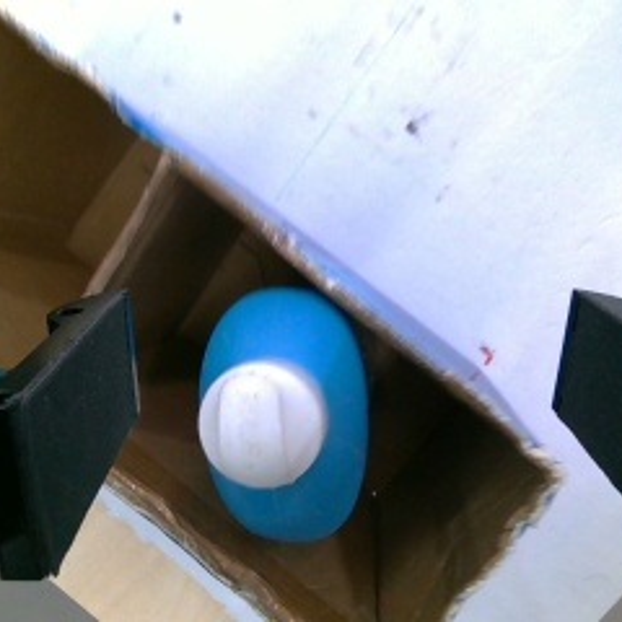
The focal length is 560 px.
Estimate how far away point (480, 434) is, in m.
0.252
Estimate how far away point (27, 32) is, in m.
0.183
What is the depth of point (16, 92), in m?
0.234
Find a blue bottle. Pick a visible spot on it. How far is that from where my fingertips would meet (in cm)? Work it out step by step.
Where the fingertips would meet: at (346, 348), depth ≈ 11.4 cm
Blue bottle: at (288, 415), depth ≈ 13.7 cm
Forward = object depth - fingertip depth = 13.7 - 11.4 = 2.3 cm
Right of the fingertips ≈ -1.2 cm
Down from the fingertips ≈ 1.8 cm
Total distance = sqrt(forward^2 + right^2 + down^2) = sqrt(2.3^2 + (-1.2)^2 + 1.8^2) = 3.2 cm
